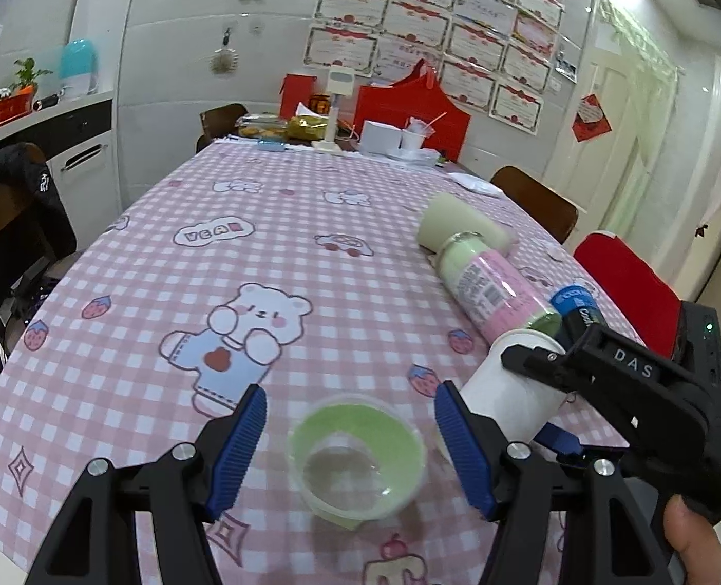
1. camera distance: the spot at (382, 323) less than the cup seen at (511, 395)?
No
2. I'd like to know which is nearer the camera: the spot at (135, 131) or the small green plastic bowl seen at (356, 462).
Looks like the small green plastic bowl seen at (356, 462).
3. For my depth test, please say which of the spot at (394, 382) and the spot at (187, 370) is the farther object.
It's the spot at (394, 382).
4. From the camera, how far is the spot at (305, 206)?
Maybe 42.8 cm.
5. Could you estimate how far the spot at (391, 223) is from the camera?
I'd estimate 44.4 cm.
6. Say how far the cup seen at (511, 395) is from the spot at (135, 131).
Around 154.9 cm.
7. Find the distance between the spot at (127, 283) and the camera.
Depth: 22.9 cm.
